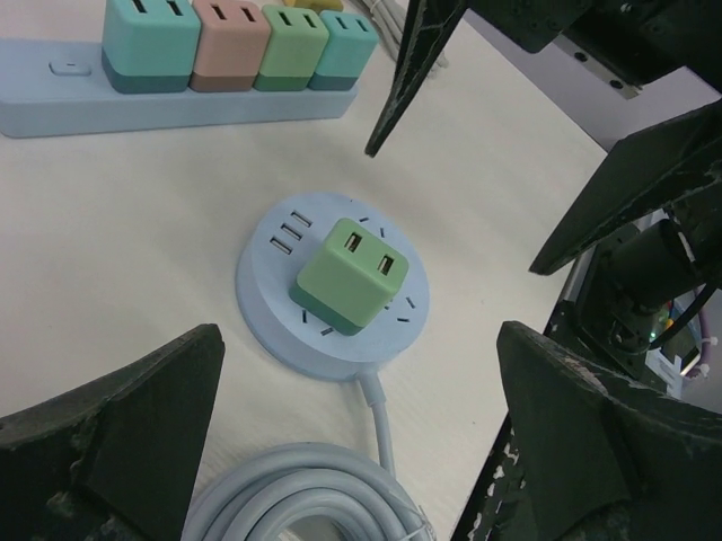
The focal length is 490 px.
Relative to the spot at pixel x=489, y=311, the spot at pixel x=598, y=158 is further back by 0.222 m.
From the viewpoint of this photo, the spot at pixel x=553, y=487 is 0.105 m away.
The straight-line distance between the spot at pixel x=553, y=487 and the spot at pixel x=161, y=293 is 0.201 m.
